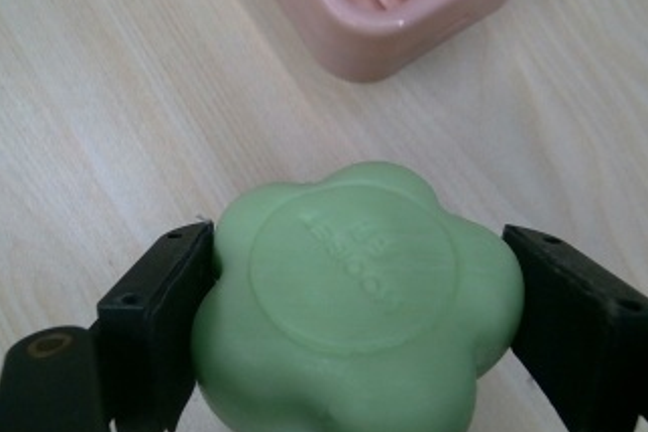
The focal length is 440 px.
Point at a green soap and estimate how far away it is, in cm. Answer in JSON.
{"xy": [358, 315], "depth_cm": 6.7}
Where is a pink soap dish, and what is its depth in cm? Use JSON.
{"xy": [370, 21], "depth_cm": 13.0}
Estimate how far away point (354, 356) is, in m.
0.066
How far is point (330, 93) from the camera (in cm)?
16.2
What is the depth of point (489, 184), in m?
0.162
